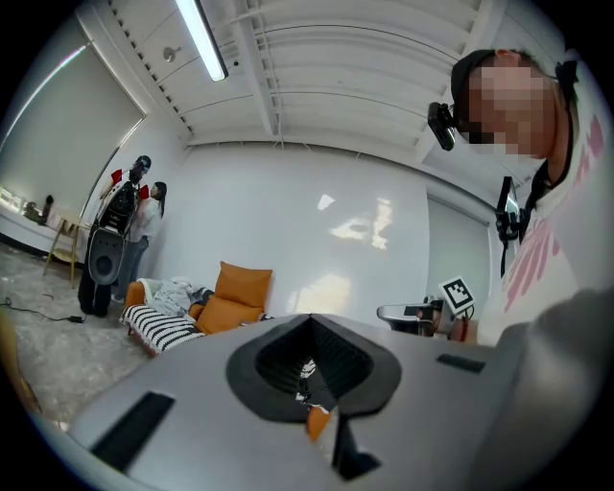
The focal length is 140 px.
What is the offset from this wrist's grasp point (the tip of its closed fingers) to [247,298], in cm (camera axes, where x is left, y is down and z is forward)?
(50.3, 39.8, 100.3)

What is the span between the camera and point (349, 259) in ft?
4.276

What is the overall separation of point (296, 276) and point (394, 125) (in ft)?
6.464

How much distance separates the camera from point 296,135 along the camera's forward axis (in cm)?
157.3

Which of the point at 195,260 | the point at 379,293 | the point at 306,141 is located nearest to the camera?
the point at 379,293

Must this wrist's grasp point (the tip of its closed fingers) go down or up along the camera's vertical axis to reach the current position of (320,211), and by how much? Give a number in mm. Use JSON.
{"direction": "up", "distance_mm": 396}

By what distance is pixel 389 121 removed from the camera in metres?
1.180

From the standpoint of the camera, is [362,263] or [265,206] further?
[265,206]

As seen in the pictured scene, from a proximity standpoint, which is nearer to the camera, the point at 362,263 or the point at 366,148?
the point at 362,263

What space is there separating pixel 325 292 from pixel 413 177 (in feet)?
5.870

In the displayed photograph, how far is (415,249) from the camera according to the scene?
128.6 cm

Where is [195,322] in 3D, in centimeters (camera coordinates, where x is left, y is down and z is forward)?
(93.7, 65.9, 95.0)

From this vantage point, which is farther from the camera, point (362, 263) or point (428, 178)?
point (428, 178)

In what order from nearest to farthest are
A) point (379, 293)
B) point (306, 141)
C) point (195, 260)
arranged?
point (379, 293), point (195, 260), point (306, 141)

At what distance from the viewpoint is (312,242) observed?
4.495ft

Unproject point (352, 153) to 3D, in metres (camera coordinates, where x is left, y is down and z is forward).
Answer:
(-0.602, -1.189, 1.657)

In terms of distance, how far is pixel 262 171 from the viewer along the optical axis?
166.6cm

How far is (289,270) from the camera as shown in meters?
1.306

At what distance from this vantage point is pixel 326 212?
144.7cm

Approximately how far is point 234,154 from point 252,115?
2.040 ft

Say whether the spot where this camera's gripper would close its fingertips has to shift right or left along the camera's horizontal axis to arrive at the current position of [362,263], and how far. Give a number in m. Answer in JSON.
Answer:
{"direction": "right", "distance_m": 0.510}

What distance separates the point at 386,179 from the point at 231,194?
6.181ft

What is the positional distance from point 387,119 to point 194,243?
2620 mm

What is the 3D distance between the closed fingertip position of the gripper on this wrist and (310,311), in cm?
120.9

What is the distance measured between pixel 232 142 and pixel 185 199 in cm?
118.0

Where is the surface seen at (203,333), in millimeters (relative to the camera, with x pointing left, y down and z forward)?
(807, 699, 889)

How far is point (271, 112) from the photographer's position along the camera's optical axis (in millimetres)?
1360
